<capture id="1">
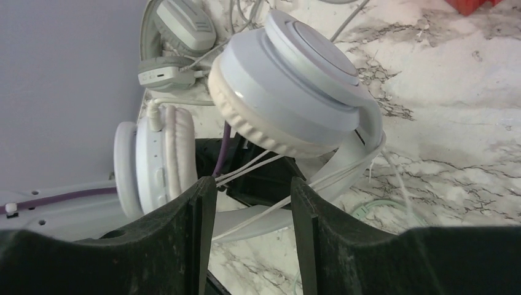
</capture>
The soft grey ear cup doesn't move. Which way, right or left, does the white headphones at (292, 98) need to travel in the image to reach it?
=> left
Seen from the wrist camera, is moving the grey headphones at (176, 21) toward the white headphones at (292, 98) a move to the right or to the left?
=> right
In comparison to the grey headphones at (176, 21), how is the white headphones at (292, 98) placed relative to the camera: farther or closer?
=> closer
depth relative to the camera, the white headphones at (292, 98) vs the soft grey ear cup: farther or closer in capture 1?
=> closer
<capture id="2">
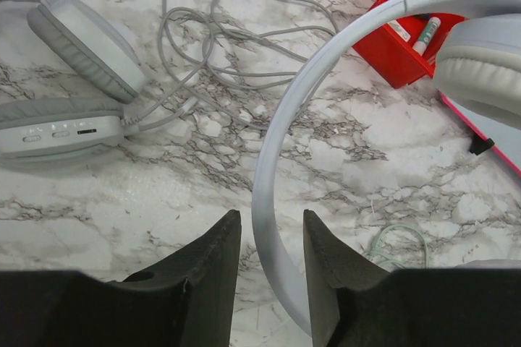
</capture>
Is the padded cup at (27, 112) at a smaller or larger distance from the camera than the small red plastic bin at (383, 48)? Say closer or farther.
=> closer
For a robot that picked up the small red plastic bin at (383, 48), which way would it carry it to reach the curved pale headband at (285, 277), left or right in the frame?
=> left
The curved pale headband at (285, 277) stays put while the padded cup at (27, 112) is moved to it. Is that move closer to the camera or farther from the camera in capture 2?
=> closer
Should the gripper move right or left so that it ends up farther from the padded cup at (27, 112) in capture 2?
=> right
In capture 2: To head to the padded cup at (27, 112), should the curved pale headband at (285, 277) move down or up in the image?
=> up
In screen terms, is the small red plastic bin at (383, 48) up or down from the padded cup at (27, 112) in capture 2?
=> up
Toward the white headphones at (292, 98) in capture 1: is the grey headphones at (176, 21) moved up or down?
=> down
